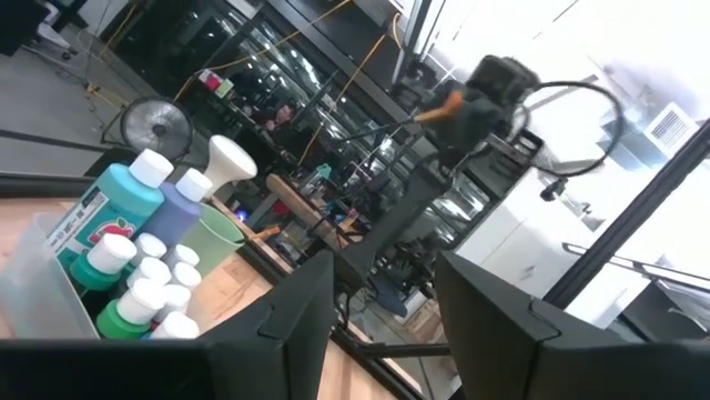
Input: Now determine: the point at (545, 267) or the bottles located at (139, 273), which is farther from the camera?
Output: point at (545, 267)
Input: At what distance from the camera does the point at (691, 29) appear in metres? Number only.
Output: 1.95
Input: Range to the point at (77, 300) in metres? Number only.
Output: 0.25
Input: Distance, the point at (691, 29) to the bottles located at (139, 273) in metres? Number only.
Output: 2.79
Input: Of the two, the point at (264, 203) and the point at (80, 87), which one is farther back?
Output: point at (80, 87)
